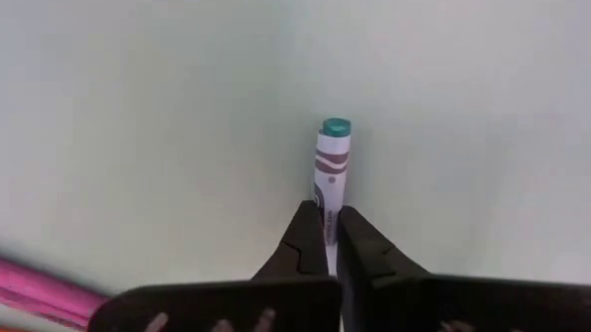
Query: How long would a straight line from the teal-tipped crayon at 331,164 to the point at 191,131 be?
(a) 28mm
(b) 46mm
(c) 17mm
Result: (b) 46mm
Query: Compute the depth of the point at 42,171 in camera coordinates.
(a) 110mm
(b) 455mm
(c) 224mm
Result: (a) 110mm
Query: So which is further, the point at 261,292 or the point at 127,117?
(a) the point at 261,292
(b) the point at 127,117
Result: (b) the point at 127,117
